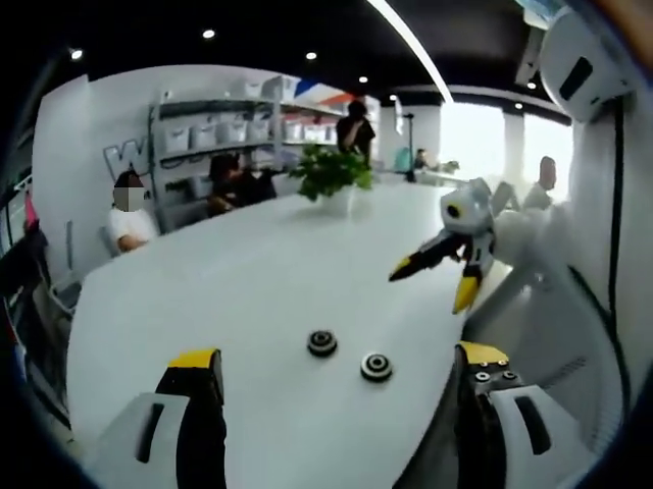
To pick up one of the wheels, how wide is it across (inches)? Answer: It measures about 1.6 inches.
